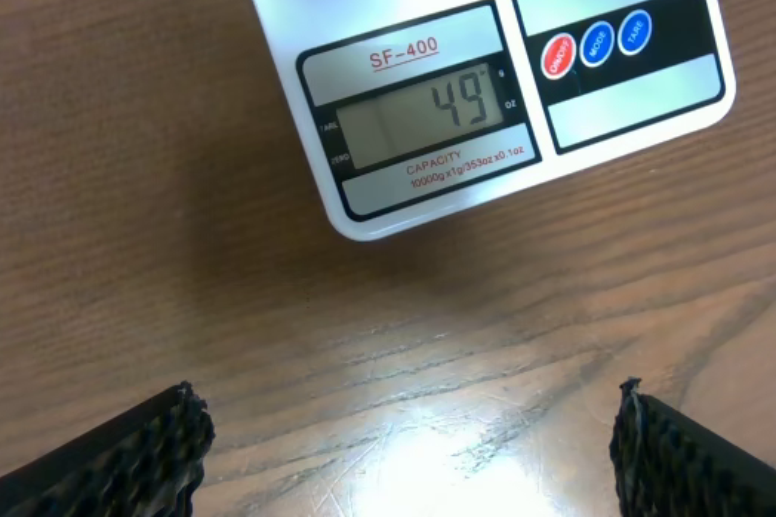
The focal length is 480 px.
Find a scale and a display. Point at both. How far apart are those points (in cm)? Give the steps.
Scale: at (468, 89), depth ≈ 15.4 cm
Display: at (436, 110), depth ≈ 15.3 cm
Offset across the image ≈ 1.3 cm
Depth offset = 15.4 - 15.3 = 0.1 cm
Total distance = √(offset across the image² + depth offset²) = √(1.3² + 0.1²) = 1.3 cm
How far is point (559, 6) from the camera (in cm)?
15.7
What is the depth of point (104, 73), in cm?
16.0
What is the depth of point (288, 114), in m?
0.17
